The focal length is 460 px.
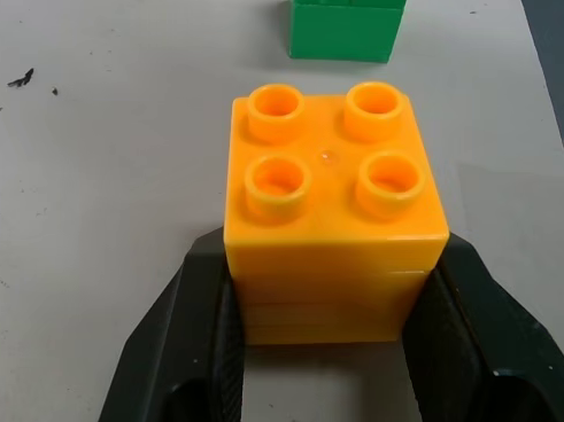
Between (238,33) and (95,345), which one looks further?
(238,33)

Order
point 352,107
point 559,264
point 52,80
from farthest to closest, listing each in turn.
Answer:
point 52,80
point 559,264
point 352,107

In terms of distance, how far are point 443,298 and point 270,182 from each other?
1.29 inches

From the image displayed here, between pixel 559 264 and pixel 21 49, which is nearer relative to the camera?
pixel 559 264

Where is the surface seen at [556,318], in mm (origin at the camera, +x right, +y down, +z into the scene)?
(59, 23, 97)

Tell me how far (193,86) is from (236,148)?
60 millimetres

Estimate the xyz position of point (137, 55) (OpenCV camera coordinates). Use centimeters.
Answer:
(-4.4, -4.7, 13.6)

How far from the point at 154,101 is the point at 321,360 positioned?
8.3 centimetres

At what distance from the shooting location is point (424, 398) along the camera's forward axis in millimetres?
84

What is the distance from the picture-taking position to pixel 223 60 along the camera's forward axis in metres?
0.138

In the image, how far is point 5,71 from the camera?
12.9 cm

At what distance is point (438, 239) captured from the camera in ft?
0.225

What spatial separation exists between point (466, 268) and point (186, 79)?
0.310 feet

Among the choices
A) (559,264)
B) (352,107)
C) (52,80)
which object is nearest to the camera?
(352,107)

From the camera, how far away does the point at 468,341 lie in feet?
0.208

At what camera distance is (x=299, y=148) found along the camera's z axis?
0.078m

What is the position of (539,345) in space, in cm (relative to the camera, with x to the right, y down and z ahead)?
(3.6, 1.9, 6.3)

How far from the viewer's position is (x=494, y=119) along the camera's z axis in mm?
131

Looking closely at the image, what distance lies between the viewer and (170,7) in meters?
0.150

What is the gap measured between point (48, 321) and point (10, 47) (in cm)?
9.1

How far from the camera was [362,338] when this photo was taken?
84 millimetres

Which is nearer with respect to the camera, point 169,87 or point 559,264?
point 559,264

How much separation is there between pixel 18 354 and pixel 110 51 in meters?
0.091
